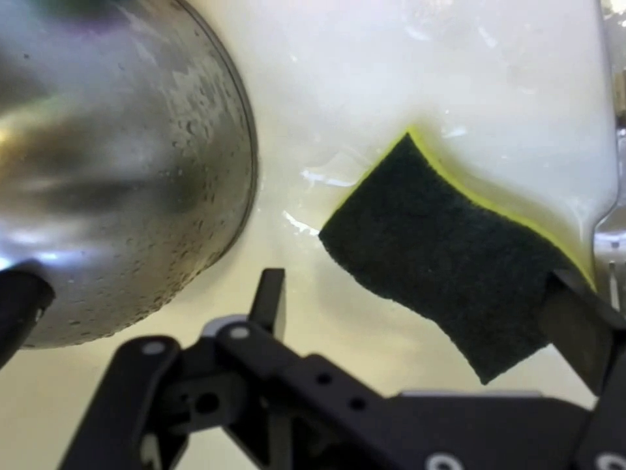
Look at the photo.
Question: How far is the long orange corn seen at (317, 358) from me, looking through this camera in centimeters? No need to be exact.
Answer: I don't see the long orange corn anywhere in the frame.

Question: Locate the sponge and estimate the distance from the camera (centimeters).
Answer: (443, 249), 23 centimeters

